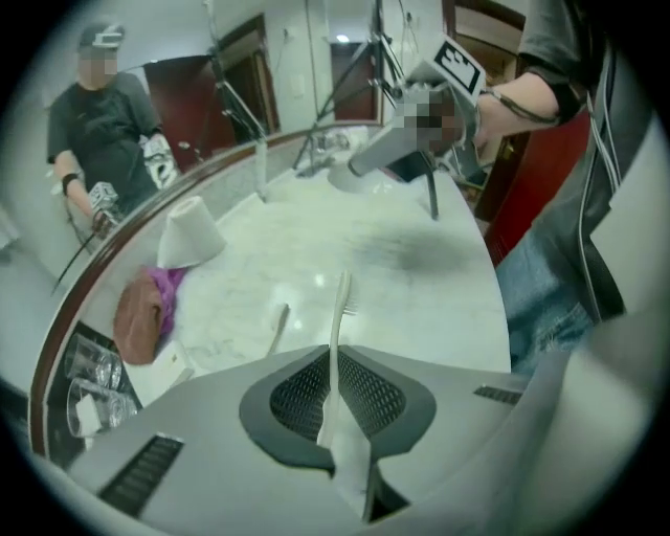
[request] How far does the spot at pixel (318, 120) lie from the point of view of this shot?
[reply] 40.5 centimeters
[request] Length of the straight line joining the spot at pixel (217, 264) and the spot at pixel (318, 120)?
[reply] 52.1 centimeters
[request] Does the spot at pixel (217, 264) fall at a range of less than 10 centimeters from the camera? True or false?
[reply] false
